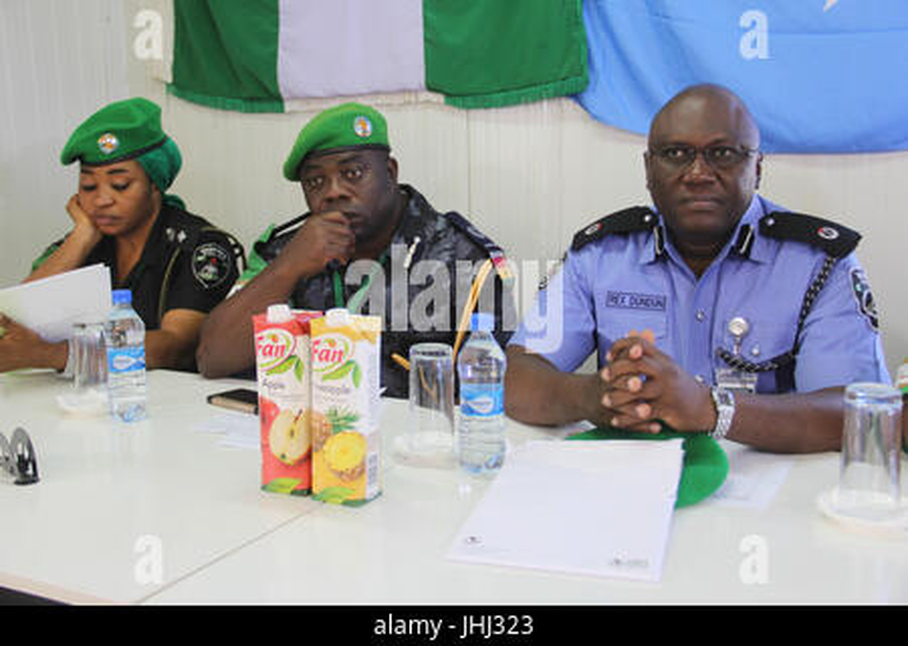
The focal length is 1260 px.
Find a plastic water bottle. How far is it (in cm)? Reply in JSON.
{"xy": [481, 400], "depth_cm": 147.7}
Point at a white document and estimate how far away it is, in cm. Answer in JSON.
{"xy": [578, 509], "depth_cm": 134.8}
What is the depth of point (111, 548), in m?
1.308
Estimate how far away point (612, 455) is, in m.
1.474
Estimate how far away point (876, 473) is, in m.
1.377
